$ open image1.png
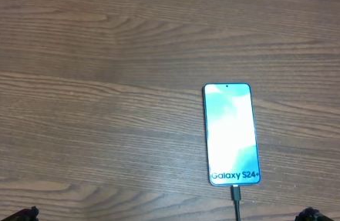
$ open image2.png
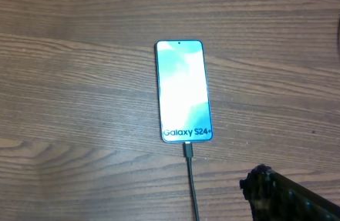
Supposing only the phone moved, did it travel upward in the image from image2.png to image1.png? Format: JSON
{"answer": "no"}
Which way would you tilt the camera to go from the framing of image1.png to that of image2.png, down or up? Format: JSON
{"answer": "down"}
